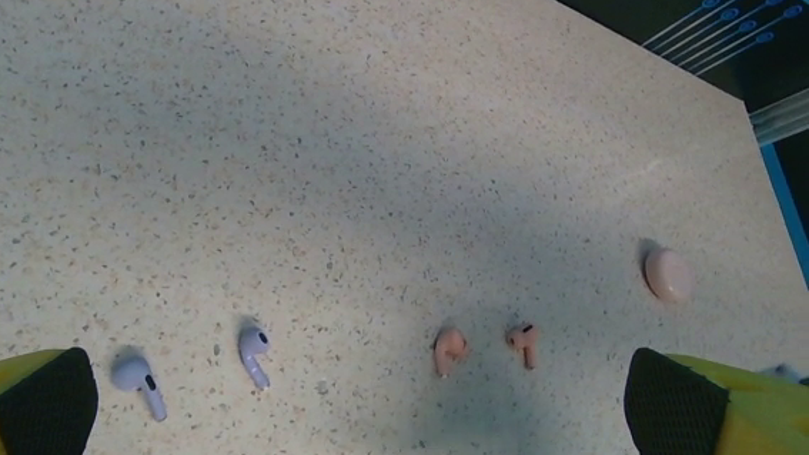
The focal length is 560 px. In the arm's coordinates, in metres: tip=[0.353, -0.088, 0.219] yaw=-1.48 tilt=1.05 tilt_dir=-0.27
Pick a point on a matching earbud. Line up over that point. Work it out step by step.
Matching earbud: at (131, 374)
Where the gripper would land: (120, 429)
Error right in the picture ≈ -0.001 m
Error up in the picture ≈ 0.023 m
Picture right, in the arm's axes = (cos(yaw), sin(yaw)) = (cos(-1.48), sin(-1.48)) = (0.091, -0.996)
Picture up, in the arm's axes = (-sin(yaw), cos(yaw)) = (0.996, 0.091)
Move = error right · picture right + error up · picture up = -0.001 · (0.091, -0.996) + 0.023 · (0.996, 0.091) = (0.023, 0.003) m
New position = tip + move = (0.353, -0.088) + (0.023, 0.003) = (0.376, -0.085) m
Distance to move = √(0.023² + 0.003²) = 0.023 m
Lined up to begin with (within 0.02 m)? 0.023 ≥ 0.02, so no
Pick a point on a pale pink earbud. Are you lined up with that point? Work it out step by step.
Pale pink earbud: at (521, 338)
Where the gripper would land: (120, 429)
Error right in the picture ≈ 0.251 m
Error up in the picture ≈ 0.066 m
Picture right, in the arm's axes = (cos(yaw), sin(yaw)) = (cos(-1.48), sin(-1.48)) = (0.091, -0.996)
Picture up, in the arm's axes = (-sin(yaw), cos(yaw)) = (0.996, 0.091)
Move = error right · picture right + error up · picture up = 0.251 · (0.091, -0.996) + 0.066 · (0.996, 0.091) = (0.089, -0.244) m
New position = tip + move = (0.353, -0.088) + (0.089, -0.244) = (0.442, -0.332) m
Distance to move = √(0.089² + (-0.244)²) = 0.260 m
Lined up (within 0.02 m)? 0.260 ≥ 0.02, so no
